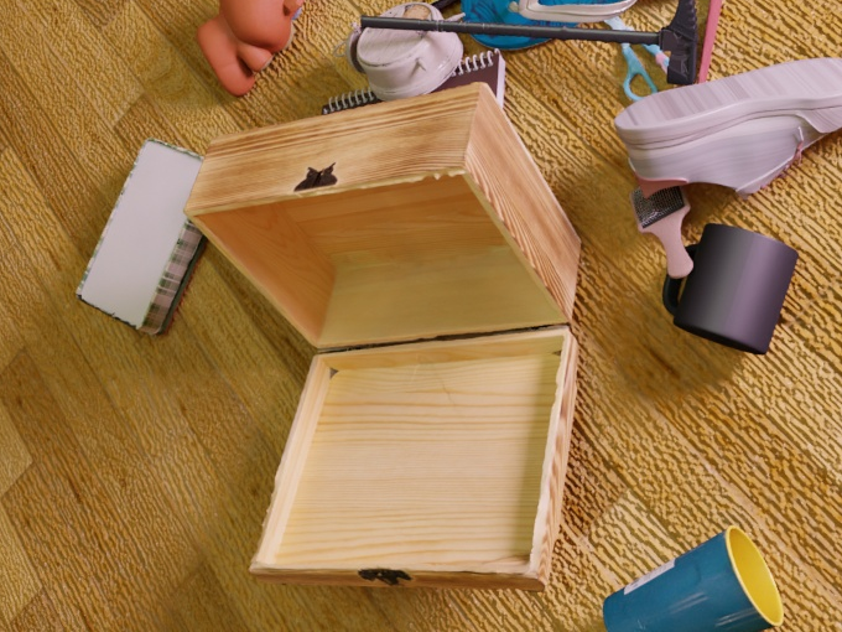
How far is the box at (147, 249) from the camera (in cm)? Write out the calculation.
Opposite edges: (191, 152), (116, 319)
Actual span across the line of sight ≈ 20.5 cm
Span in the image = √((191 - 116)² + (319 - 152)²) = 183 px
Focal length ≈ 1140 px
Depth = focal length · actual span / span in the image = 1140 · 20.5 / 183 = 127.7 cm
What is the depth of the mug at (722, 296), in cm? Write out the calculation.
Opposite edges: (666, 278), (780, 316)
Actual span across the line of sight ≈ 10.0 cm
Span in the image = √((780 - 666)² + (316 - 278)²) = 120 px
Depth = focal length · actual span / span in the image = 1140 · 10.0 / 120 = 95.0 cm
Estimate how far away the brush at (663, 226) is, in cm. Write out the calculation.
Opposite edges: (671, 186), (677, 279)
Actual span across the line of sight ≈ 8.0 cm
Span in the image = √((677 - 671)² + (279 - 186)²) = 93 px
Depth = focal length · actual span / span in the image = 1140 · 8.0 / 93 = 98.1 cm
